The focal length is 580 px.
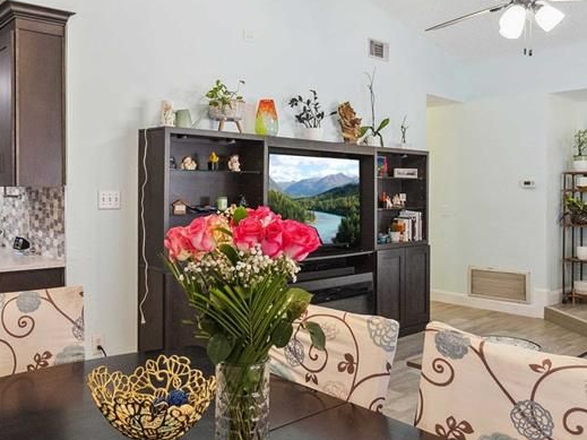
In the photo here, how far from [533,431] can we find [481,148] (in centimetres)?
613

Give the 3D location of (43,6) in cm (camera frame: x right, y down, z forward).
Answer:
(-148, -128, 320)

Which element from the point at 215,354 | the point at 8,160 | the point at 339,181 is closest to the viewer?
the point at 215,354

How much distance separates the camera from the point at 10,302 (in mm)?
1938

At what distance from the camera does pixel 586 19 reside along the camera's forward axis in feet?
19.6

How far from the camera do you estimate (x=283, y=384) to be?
1792mm

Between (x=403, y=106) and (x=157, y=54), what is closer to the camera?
(x=157, y=54)

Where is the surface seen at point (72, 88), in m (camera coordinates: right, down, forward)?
(-1.37, -0.82, 3.39)

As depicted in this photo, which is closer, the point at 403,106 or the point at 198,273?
the point at 198,273

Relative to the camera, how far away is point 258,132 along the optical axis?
14.2ft

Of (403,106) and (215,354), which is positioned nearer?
(215,354)

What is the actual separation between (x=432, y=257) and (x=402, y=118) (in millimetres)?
2348

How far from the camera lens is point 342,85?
5.31 m

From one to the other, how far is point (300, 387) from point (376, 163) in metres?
3.85

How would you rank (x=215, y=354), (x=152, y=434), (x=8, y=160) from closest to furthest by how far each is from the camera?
(x=215, y=354) → (x=152, y=434) → (x=8, y=160)

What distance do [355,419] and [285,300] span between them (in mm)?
599

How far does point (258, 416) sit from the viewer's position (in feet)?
3.57

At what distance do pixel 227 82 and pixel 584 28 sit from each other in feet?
12.7

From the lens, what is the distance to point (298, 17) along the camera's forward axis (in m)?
4.82

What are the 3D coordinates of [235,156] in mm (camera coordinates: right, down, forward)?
(-442, -474, 4265)

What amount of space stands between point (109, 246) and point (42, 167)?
66 centimetres

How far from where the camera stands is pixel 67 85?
3.36 m

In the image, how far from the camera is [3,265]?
10.5ft
